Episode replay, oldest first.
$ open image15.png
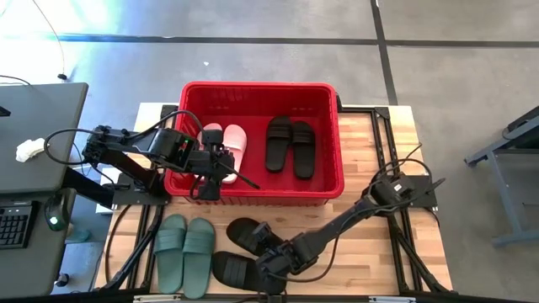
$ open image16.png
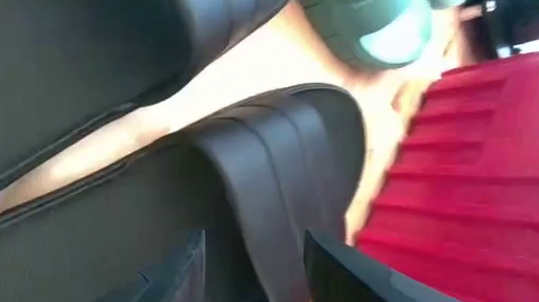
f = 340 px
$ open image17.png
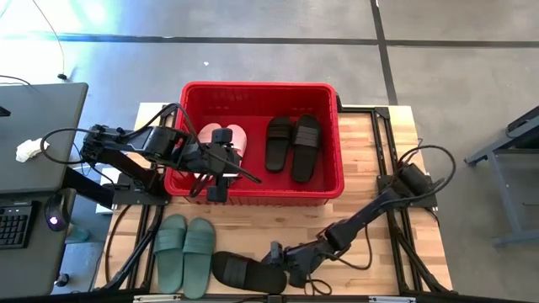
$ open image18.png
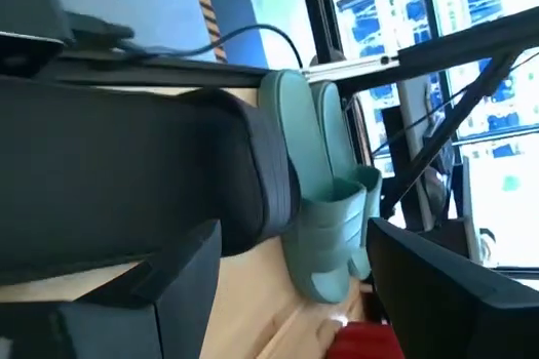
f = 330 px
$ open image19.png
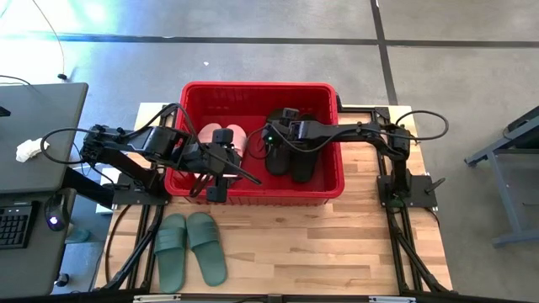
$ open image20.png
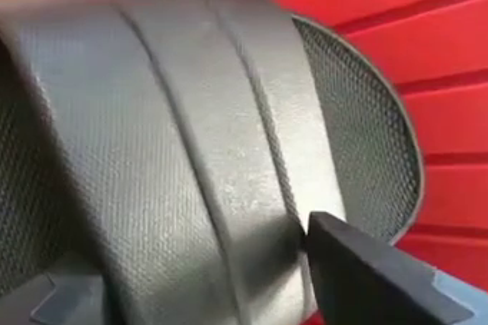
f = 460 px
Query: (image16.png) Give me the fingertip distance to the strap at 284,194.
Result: ~1.3 inches
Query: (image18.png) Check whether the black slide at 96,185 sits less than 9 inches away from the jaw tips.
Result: Yes
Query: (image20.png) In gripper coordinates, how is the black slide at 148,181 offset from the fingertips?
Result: Left by 0.7 inches, up by 0.7 inches and back by 0.3 inches
